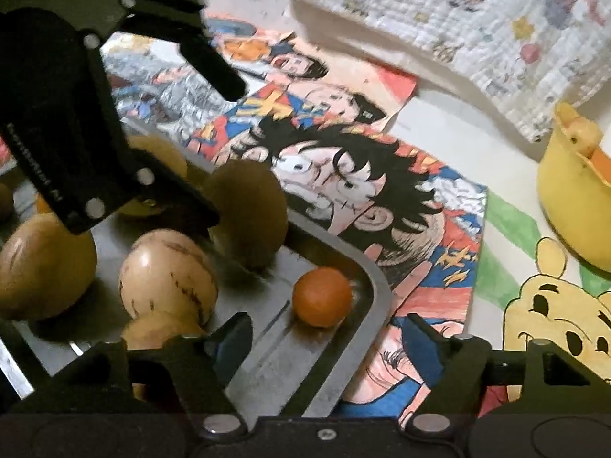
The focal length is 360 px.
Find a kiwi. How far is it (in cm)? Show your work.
Location: (244, 191)
Edges: (236, 159), (257, 270)
Apparent span = sqrt((257 - 236)**2 + (270 - 159)**2) = 113 px
Real span ~ 6.6 cm
Depth = focal length * real span / apparent span = 360 * 6.6 / 113 = 21.0 cm
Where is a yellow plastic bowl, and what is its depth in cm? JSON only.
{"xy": [597, 221], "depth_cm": 26.1}
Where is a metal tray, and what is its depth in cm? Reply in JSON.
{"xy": [297, 369], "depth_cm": 18.3}
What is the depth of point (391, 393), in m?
0.17
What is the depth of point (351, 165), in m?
0.31
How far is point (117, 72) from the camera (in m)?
0.33
